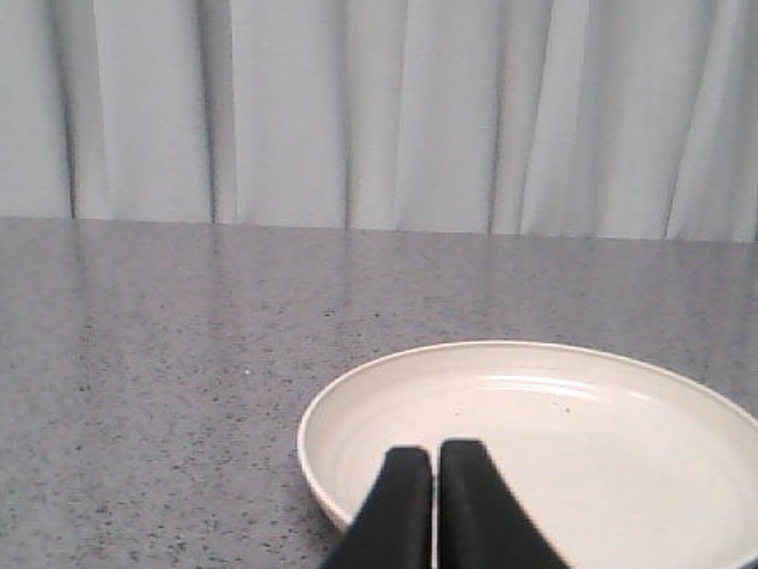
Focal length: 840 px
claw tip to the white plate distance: 0.26 metres.
